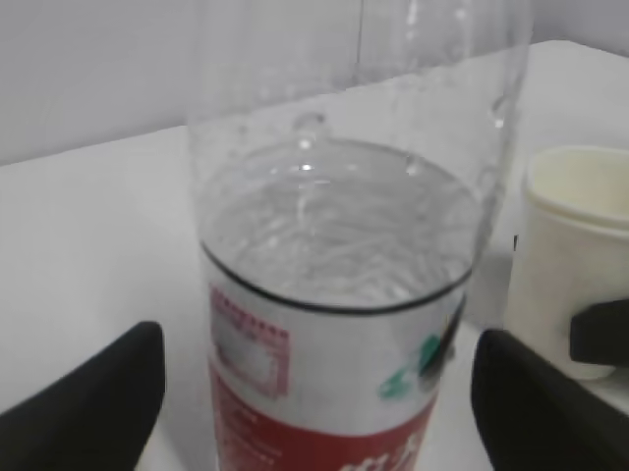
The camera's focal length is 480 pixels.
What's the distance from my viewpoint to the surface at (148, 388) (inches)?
The distance between the lens and the surface at (148, 388) is 4.3 in.
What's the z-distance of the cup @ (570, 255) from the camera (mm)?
From the viewpoint of this photo, the cup @ (570, 255) is 190 mm away.
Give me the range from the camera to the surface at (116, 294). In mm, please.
The estimated depth of the surface at (116, 294) from the camera is 247 mm.
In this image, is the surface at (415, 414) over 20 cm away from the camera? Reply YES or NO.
NO
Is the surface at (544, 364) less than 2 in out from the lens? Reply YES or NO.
NO
